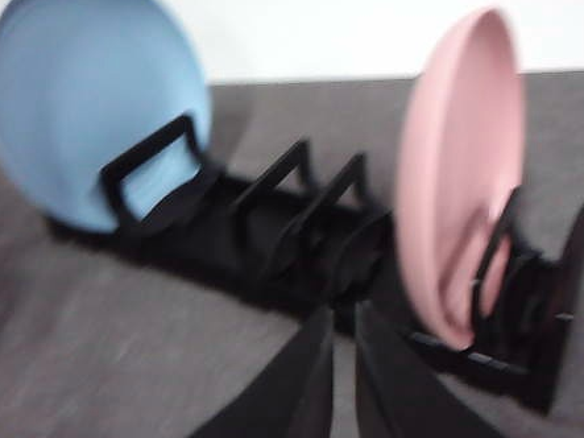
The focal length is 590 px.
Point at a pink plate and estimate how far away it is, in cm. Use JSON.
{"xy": [460, 157], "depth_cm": 40.7}
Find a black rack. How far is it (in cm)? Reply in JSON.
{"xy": [299, 250], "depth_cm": 38.8}
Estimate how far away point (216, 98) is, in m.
0.706
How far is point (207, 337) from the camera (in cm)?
40.5
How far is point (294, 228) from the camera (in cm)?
38.2
